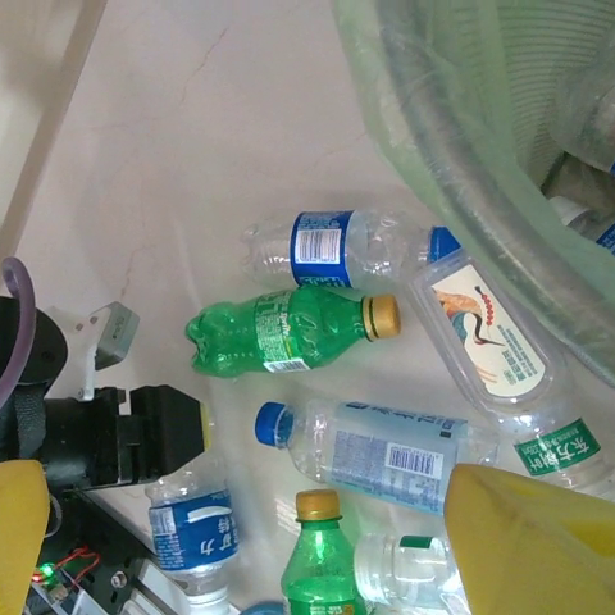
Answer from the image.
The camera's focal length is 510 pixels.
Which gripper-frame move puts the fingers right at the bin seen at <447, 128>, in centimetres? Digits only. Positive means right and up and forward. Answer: [3.8, 6.0, 3.1]
